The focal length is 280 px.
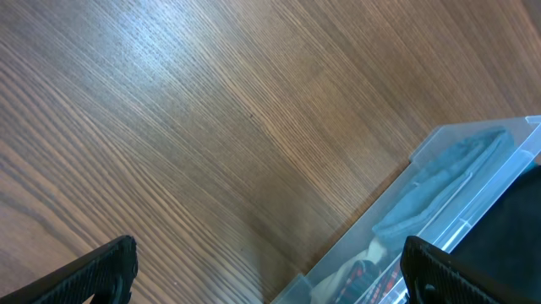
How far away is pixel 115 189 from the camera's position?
11.17 inches

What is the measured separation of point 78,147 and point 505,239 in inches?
16.76

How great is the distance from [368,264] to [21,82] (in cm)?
37.8

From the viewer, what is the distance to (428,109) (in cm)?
35.9

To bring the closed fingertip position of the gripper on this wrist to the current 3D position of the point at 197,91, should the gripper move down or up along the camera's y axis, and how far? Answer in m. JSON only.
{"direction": "up", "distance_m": 0.099}

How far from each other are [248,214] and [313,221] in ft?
0.268

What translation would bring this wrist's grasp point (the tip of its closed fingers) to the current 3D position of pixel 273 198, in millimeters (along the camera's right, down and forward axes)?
(3, 20, 228)

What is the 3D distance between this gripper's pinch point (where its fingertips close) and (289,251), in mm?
256

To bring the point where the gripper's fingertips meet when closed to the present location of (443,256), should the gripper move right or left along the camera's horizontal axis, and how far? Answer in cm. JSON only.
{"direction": "right", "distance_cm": 4.9}

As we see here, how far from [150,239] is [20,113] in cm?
17.3

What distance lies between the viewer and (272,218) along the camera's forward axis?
326 mm

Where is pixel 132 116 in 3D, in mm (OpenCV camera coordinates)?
(-143, -37, 280)

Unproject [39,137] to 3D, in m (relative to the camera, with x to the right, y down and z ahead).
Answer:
(-0.225, -0.015, 0.263)

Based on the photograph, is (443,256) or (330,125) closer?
(443,256)

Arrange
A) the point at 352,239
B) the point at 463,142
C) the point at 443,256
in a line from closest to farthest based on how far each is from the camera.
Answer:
the point at 443,256
the point at 463,142
the point at 352,239

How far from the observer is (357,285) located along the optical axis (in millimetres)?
262

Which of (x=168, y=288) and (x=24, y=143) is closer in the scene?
(x=24, y=143)

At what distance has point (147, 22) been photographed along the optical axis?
0.274 metres

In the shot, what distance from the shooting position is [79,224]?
0.280 m

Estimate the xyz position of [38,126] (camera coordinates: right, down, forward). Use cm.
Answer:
(-22.5, -2.6, 26.2)

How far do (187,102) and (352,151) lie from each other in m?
0.202

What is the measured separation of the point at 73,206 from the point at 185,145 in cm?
12.7

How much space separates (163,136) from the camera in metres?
0.289

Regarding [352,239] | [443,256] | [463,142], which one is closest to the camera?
[443,256]

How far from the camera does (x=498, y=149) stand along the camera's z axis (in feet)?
0.811

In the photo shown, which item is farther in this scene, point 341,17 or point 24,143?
point 341,17

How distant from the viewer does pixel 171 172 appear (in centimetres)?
29.5
